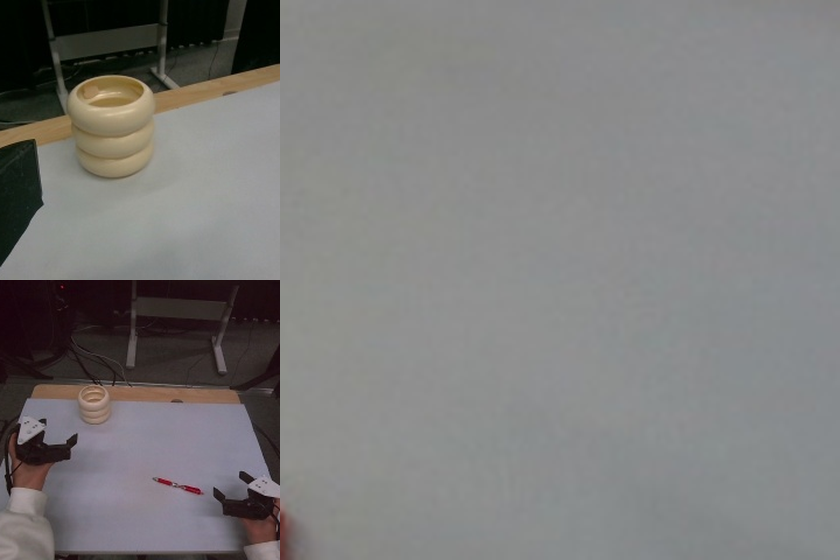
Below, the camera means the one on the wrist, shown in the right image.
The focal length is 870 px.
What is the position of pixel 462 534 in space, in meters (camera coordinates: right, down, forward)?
(-0.020, 0.050, 0.169)

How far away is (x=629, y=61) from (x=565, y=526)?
20.5 centimetres

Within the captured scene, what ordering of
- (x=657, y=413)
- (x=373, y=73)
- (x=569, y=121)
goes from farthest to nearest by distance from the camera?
(x=373, y=73) > (x=569, y=121) > (x=657, y=413)

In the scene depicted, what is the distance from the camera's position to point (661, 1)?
1.226 feet

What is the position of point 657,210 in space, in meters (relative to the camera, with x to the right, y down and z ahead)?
(0.027, -0.020, 0.257)

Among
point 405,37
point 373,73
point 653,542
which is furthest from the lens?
point 405,37

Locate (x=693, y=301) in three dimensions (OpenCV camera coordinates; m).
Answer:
(0.033, 0.006, 0.227)

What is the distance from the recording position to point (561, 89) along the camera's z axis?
31.0cm

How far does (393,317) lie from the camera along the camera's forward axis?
0.709 feet

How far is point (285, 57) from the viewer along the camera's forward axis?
1.062 ft

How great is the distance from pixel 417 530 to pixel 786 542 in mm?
72

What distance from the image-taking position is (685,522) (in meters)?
0.17

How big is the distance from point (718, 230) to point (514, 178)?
0.204 feet

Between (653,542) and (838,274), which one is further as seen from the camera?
(838,274)

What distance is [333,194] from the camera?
25.6cm

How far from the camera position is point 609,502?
0.18m

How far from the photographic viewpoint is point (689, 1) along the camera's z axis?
1.227 feet

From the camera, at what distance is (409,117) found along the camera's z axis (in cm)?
29.2

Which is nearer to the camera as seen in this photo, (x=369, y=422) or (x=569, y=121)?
(x=369, y=422)

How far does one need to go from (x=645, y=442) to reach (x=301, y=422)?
0.08 meters

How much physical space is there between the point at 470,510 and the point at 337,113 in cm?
16.9

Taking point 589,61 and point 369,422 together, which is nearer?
point 369,422

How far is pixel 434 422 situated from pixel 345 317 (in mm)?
42
